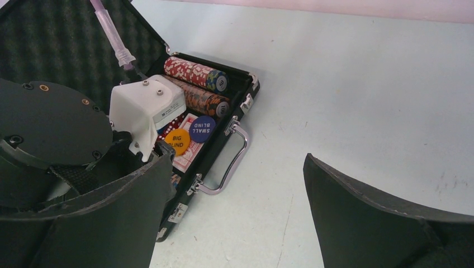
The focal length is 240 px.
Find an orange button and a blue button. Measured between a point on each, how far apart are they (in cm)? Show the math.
Orange button: pixel (176, 139), depth ~ 39.5 cm
Blue button: pixel (203, 125), depth ~ 39.0 cm
Difference across the image ~ 4.9 cm
Depth difference = 39.5 - 39.0 = 0.5 cm
Total distance = sqrt(difference across the image**2 + depth difference**2) = sqrt(4.9**2 + 0.5**2) = 4.9 cm
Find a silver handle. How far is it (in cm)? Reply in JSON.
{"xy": [234, 128], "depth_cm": 37.2}
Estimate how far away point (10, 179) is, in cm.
12.4
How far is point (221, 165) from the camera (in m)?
0.381
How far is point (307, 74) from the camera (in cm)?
40.9
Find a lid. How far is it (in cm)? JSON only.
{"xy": [56, 50], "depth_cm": 36.3}
